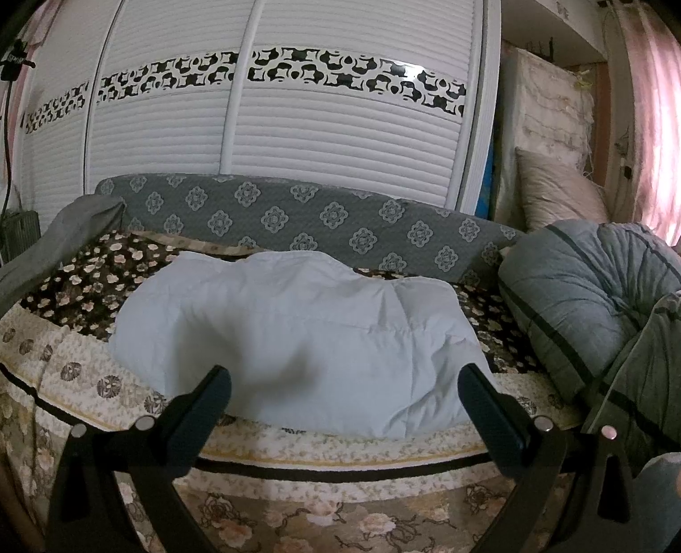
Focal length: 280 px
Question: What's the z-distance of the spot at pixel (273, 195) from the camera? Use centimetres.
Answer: Roughly 80.9 centimetres from the viewpoint.

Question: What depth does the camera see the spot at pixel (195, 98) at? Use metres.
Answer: Its depth is about 0.857 metres.

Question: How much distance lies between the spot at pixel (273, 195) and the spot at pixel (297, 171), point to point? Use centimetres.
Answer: Somewhere around 25.9 centimetres.

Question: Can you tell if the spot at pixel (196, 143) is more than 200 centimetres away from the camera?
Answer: No.

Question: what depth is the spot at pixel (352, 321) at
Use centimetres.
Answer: That's 33.0 centimetres.

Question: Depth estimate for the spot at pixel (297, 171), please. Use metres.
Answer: 1.008 metres, roughly.

